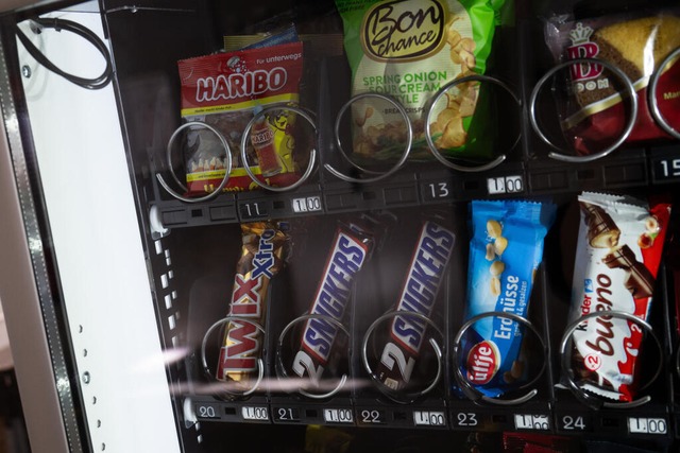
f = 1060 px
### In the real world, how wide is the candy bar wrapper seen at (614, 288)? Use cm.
To fit around the candy bar wrapper seen at (614, 288), the fingers should spread 5.4 centimetres.

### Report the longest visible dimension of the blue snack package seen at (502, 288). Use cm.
The length of the blue snack package seen at (502, 288) is about 13.9 centimetres.

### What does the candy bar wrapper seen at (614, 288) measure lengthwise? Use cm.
Judging from the image, the candy bar wrapper seen at (614, 288) is about 13.7 centimetres long.

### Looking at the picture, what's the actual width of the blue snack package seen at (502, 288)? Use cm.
A gripper closing on the blue snack package seen at (502, 288) needs an opening of about 4.4 centimetres.

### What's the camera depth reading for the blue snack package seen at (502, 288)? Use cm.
The blue snack package seen at (502, 288) is at a depth of 74.8 centimetres.

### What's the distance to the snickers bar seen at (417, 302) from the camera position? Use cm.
Along the camera's viewing axis, the snickers bar seen at (417, 302) is 77.9 centimetres out.

